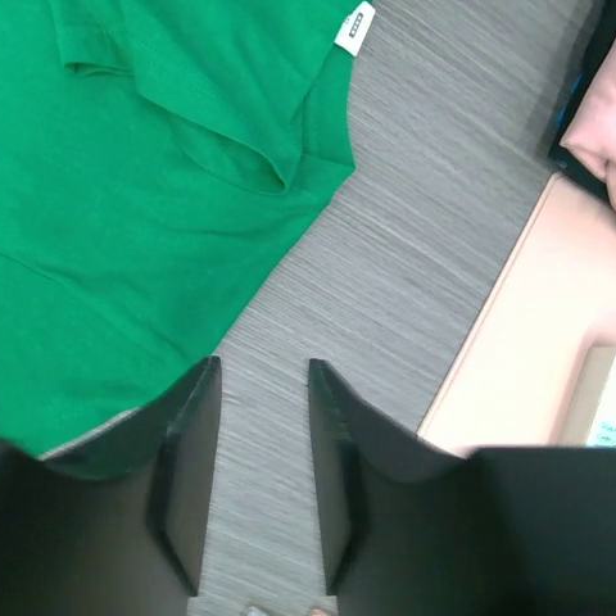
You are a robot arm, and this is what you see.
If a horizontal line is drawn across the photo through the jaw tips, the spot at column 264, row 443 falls below it.
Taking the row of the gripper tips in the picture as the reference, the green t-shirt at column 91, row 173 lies above it.
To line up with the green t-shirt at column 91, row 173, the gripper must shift left.
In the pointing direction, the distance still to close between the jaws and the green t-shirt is 14.2 cm.
